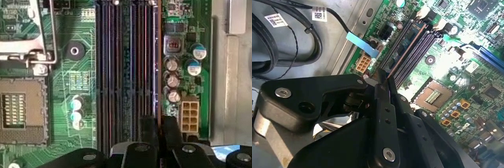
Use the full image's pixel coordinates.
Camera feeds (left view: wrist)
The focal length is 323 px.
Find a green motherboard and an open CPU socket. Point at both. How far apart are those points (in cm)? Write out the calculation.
Green motherboard: at (70, 84), depth ≈ 19.3 cm
Open CPU socket: at (13, 107), depth ≈ 19.4 cm
Difference in the image plane ≈ 3.8 cm
Depth difference = 19.4 - 19.3 = 0.1 cm
Distance = √(difference in the image plane² + depth difference²) = √(3.8² + 0.1²) = 3.8 cm
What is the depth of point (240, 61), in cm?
20.5
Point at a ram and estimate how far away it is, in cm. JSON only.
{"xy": [156, 59], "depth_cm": 18.1}
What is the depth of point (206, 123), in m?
0.194
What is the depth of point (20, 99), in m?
0.194
